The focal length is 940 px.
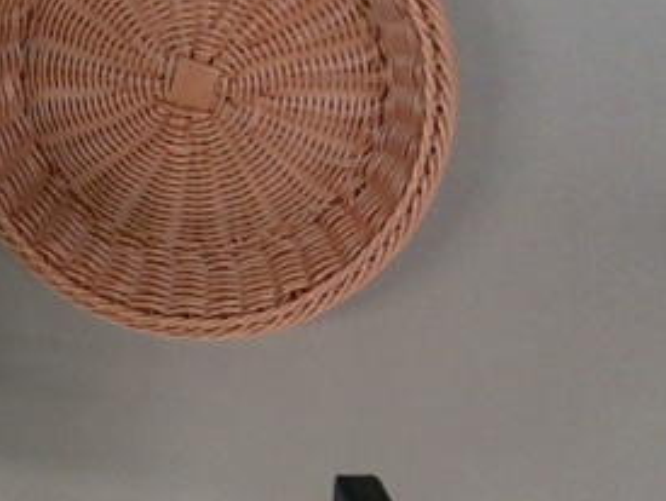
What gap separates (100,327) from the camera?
628mm

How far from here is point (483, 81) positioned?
559 mm

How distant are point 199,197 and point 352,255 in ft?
0.337

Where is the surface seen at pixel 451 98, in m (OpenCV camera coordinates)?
(0.062, -0.082, 0.508)

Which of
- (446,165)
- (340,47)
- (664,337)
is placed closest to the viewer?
(340,47)

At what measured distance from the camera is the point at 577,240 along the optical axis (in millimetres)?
595

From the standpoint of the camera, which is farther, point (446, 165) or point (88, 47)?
point (446, 165)

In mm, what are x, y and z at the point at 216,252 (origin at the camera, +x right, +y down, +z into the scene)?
(-74, 1, 587)

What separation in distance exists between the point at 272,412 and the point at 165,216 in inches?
6.21

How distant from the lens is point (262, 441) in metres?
0.655

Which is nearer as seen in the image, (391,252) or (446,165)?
(391,252)

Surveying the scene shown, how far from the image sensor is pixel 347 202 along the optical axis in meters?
0.564

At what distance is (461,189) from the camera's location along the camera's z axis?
1.917 ft

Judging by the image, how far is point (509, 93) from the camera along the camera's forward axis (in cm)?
56.1

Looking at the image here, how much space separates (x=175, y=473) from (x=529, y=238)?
0.292m

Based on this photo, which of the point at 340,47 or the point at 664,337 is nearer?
the point at 340,47

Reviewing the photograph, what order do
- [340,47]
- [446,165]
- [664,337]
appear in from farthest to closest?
[664,337] > [446,165] > [340,47]

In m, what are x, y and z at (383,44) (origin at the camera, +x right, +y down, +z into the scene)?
(0.028, -0.117, 0.532)

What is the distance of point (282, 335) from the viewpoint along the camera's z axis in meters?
0.624

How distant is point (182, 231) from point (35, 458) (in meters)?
0.219

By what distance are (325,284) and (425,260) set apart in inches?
3.20

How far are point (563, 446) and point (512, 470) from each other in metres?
0.037

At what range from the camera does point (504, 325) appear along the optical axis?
617 millimetres
